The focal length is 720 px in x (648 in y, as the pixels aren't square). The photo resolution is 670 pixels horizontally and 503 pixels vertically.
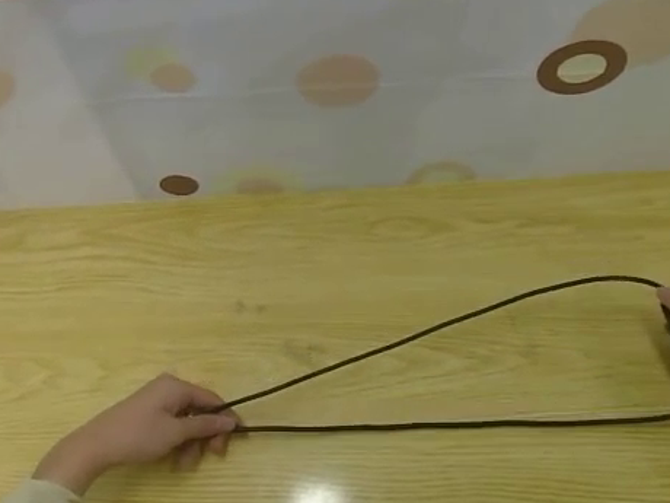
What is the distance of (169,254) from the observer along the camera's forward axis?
780mm

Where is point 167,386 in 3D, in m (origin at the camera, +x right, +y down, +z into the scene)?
(-0.140, 0.123, 0.602)

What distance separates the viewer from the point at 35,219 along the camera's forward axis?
0.816 m

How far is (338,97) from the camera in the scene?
0.669 meters

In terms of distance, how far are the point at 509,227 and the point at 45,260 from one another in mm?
505

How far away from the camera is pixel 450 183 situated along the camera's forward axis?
2.644 feet

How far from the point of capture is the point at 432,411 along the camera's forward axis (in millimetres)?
668

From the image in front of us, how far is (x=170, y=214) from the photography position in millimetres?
813

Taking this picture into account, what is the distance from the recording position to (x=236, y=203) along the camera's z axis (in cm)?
81.2

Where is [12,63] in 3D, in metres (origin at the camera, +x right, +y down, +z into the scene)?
(-0.288, -0.186, 0.604)

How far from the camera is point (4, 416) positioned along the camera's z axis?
2.254ft

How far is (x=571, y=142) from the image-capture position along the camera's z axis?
754 millimetres

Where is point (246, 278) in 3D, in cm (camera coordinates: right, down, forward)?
(-9.4, 3.1, 75.6)
